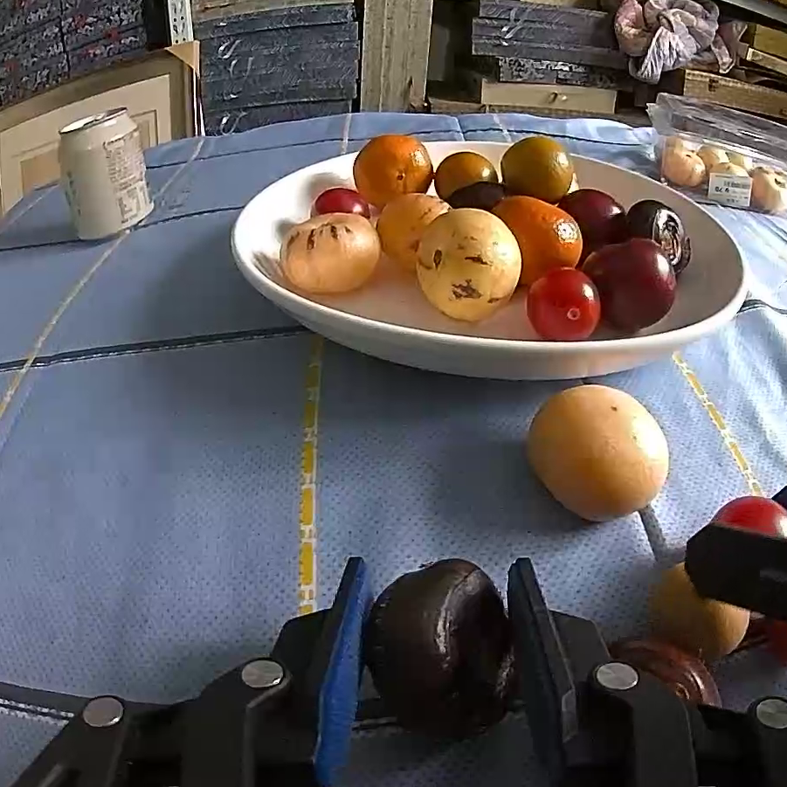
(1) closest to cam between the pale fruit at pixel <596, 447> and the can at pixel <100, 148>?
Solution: pale fruit
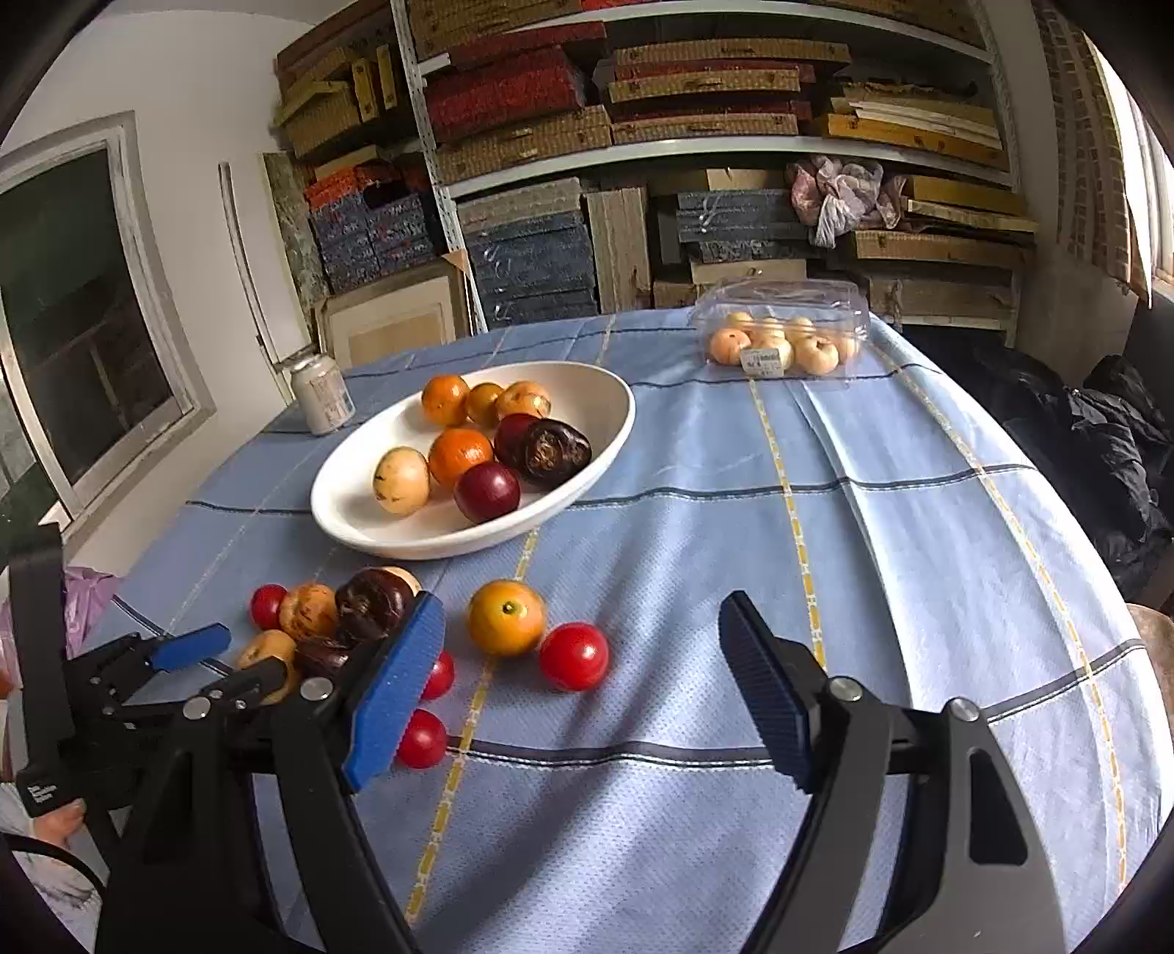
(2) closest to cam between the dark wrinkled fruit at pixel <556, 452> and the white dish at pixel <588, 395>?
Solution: dark wrinkled fruit
